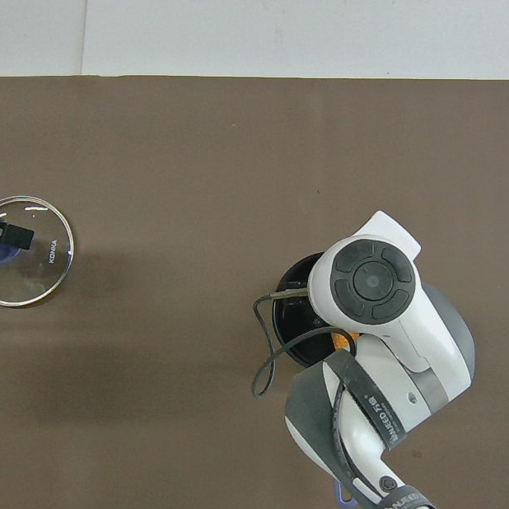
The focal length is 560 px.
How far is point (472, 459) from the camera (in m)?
0.85
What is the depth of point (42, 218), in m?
0.89
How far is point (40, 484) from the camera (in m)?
0.82
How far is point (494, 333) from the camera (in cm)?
87.8
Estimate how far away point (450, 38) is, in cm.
94.5
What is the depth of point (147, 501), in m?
0.83
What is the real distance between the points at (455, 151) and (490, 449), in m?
0.47
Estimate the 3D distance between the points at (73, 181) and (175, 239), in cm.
18.7
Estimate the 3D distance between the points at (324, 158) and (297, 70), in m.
0.16
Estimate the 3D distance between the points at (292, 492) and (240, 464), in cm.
8.8
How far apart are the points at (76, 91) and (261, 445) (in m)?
0.64
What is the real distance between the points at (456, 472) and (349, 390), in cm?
45.1
